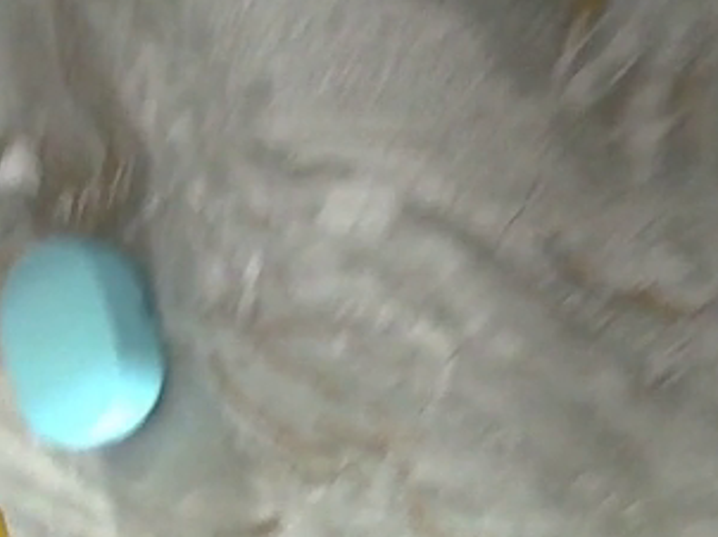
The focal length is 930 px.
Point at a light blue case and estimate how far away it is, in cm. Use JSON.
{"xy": [84, 355], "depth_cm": 25.5}
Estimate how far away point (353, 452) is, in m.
0.24
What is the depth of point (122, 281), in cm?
27.0
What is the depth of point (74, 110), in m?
0.31
